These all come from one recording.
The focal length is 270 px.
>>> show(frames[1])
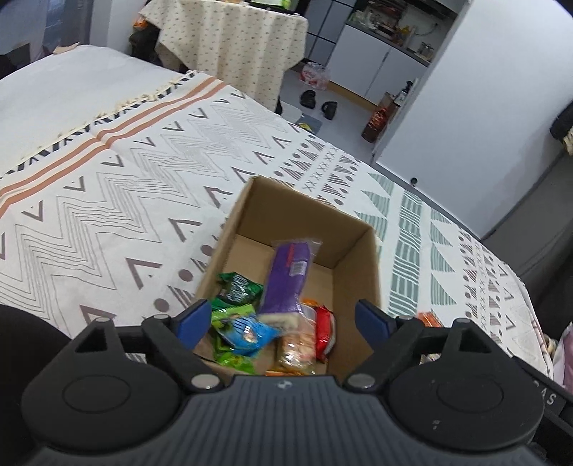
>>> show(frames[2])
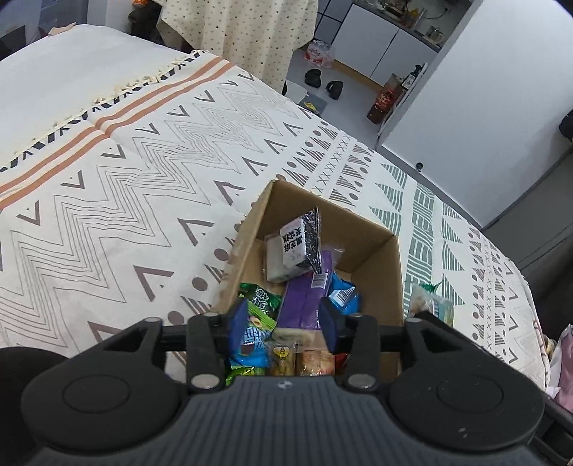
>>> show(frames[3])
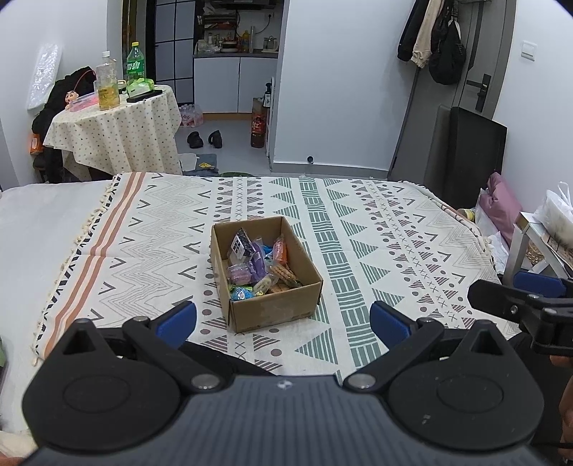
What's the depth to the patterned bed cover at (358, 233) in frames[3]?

69.3 cm

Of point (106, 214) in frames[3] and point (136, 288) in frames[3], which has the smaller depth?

point (136, 288) in frames[3]

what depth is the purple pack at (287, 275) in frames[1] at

27.7 cm

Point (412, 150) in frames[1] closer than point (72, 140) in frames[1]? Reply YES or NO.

NO

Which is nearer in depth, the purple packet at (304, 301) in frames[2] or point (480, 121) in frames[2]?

the purple packet at (304, 301) in frames[2]

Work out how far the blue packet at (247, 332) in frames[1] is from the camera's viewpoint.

21.2 cm

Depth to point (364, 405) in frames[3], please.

5.0 cm

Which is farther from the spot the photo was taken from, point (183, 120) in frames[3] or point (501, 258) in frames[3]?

point (183, 120) in frames[3]

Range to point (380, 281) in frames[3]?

56.8 cm

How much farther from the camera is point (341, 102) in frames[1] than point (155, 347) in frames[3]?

209.3 cm

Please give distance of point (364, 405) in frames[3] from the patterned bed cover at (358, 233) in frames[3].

67.0 cm

